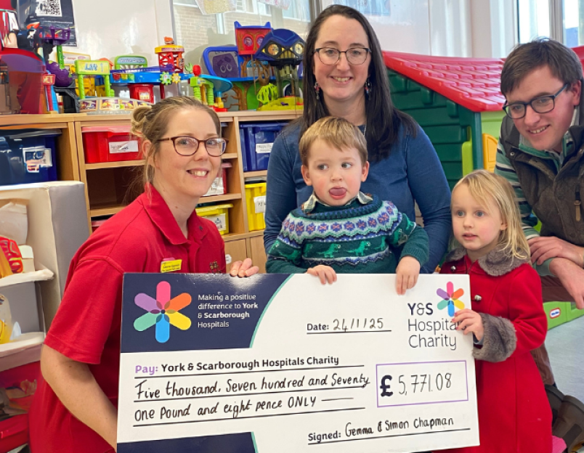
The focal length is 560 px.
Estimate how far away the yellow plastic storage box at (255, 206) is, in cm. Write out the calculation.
Edges: (255, 182), (259, 230)
Real size ~ 32.7 cm
Size in the image = sqrt((259 - 255)**2 + (230 - 182)**2) = 48 px
Depth = focal length * real size / size in the image = 560 * 32.7 / 48 = 381.5 cm
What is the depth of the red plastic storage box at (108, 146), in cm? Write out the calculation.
Edges: (83, 144), (140, 141)
Real size ~ 31.6 cm
Size in the image = sqrt((140 - 83)**2 + (144 - 141)**2) = 57 px
Depth = focal length * real size / size in the image = 560 * 31.6 / 57 = 310.5 cm
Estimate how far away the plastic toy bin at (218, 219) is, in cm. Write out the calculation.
Edges: (197, 207), (231, 207)
Real size ~ 22.4 cm
Size in the image = 231 - 197 = 34 px
Depth = focal length * real size / size in the image = 560 * 22.4 / 34 = 368.9 cm
